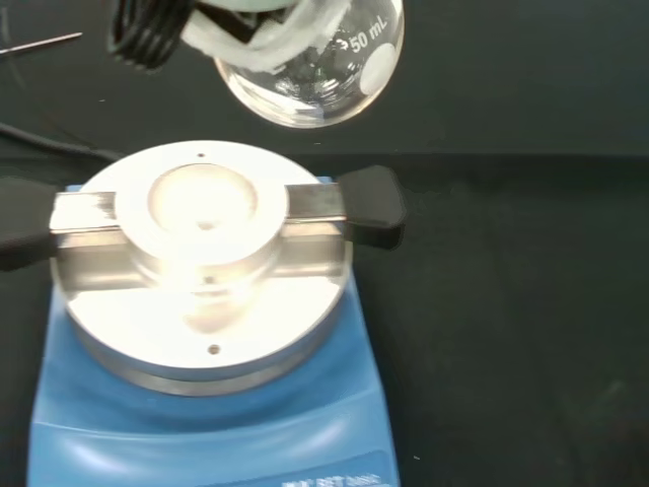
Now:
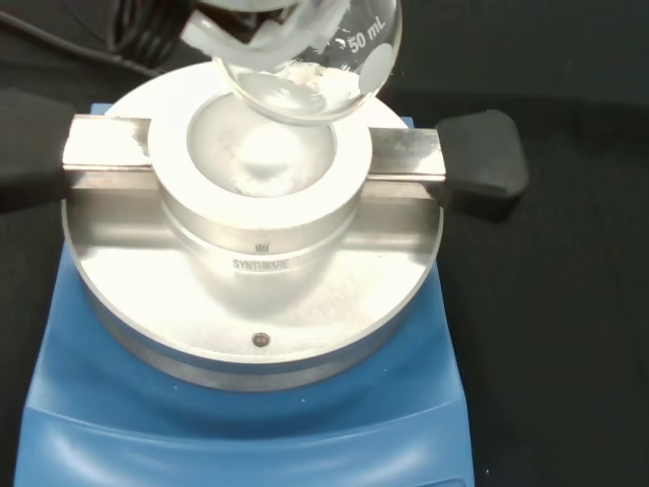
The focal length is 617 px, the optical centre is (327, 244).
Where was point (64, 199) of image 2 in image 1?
[53, 257]
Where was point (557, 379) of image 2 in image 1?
[467, 376]
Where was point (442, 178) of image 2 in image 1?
[343, 217]
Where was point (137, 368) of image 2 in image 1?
[118, 387]
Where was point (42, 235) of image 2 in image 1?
[31, 298]
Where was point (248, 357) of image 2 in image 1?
[205, 363]
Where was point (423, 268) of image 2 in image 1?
[337, 287]
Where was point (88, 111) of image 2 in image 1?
[65, 190]
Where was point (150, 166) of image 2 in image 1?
[119, 226]
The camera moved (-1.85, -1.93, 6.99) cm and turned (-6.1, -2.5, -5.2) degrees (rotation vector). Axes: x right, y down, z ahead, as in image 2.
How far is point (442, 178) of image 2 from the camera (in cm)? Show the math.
Same point in image 1: (343, 217)
Lens distortion: small
Corrected for the turn = (343, 217) rotated by (6.1, 2.5, 5.2) degrees = (376, 153)
Parallax in x = 376 - 442 = -66 px
Pixels from centre = 376 - 327 = 49 px
Depth = (focal length * move right - pixels from centre * move ahead) / parallax = (617 * (-1.85) - 49 * 6.99) / (-66) = (-1141.45 - 342.51) / (-66) = -1483.96 / (-66) = 22.5 cm
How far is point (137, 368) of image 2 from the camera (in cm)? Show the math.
Same point in image 1: (118, 387)
Lens distortion: small
Corrected for the turn = (118, 387) rotated by (6.1, 2.5, 5.2) degrees = (142, 300)
Parallax in y = 300 - 368 = -68 px
Pixels from centre = 300 - 244 = 56 px
Depth = (focal length * move down - pixels from centre * move ahead) / parallax = (617 * (-1.93) - 56 * 6.99) / (-68) = (-1190.81 - 391.44) / (-68) = -1582.25 / (-68) = 23.3 cm
